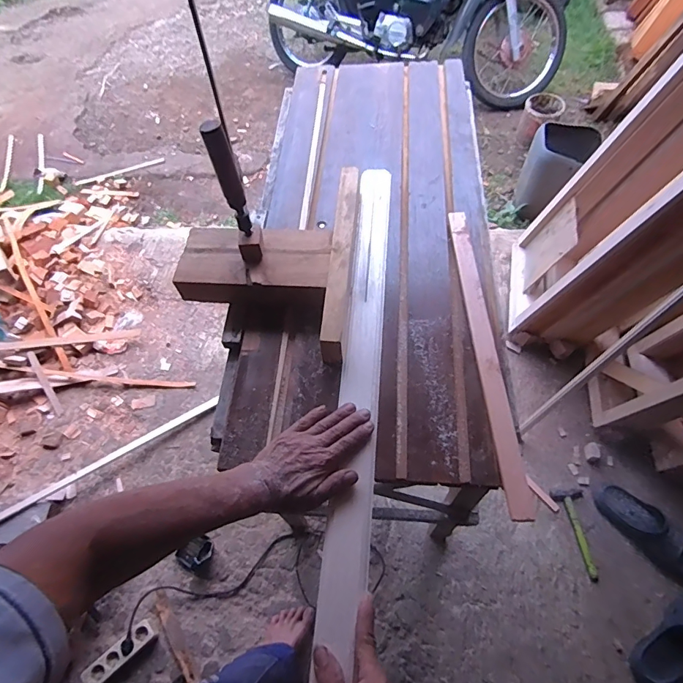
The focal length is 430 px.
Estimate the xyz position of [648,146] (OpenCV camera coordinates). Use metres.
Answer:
(0.888, -0.561, 1.329)

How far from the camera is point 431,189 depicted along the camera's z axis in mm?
824

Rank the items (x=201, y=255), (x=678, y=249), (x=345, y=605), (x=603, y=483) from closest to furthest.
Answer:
1. (x=345, y=605)
2. (x=201, y=255)
3. (x=678, y=249)
4. (x=603, y=483)

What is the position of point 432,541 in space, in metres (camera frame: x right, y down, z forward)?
(0.263, 0.587, 1.231)

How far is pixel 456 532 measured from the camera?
1.244m

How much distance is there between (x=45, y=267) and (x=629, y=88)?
284.9 centimetres

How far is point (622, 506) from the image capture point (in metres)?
1.233

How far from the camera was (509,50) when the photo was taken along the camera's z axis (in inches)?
90.33

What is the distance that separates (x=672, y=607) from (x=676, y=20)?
7.782 ft

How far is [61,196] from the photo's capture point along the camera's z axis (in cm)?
224.2

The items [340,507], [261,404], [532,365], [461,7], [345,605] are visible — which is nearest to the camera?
[345,605]

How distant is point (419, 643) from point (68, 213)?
2.393 meters

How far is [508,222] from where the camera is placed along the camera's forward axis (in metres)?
1.948

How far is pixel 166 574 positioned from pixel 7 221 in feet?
5.981

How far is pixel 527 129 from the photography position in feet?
7.500

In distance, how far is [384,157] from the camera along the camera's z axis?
878 millimetres

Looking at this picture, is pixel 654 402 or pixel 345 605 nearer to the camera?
pixel 345 605

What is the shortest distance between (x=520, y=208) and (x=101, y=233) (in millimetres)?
1895

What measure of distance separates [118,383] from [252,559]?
32.37 inches

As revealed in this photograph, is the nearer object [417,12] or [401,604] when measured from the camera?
[401,604]

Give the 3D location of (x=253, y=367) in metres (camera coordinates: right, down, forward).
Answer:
(-0.134, 0.041, 0.641)

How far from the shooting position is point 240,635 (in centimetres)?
112.3

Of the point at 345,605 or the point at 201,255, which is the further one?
the point at 201,255
